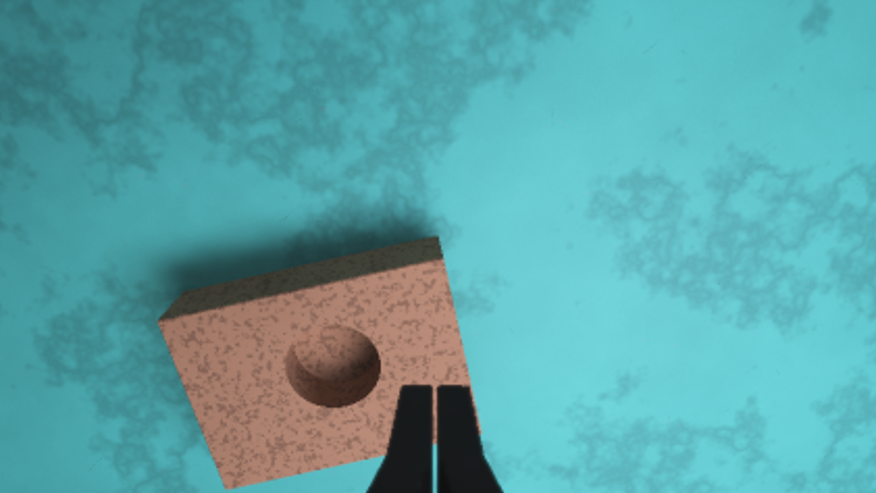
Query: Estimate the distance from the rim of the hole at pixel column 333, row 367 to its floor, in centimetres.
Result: 1.8 centimetres
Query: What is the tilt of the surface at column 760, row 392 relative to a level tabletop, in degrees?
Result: 0 degrees
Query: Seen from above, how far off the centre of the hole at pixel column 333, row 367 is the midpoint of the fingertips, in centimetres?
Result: 4.7 centimetres
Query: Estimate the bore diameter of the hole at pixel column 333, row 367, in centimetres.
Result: 3.7 centimetres
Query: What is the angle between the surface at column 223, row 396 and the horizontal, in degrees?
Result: 0 degrees
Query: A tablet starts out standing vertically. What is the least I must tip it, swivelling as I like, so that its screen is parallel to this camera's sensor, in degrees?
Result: 70 degrees
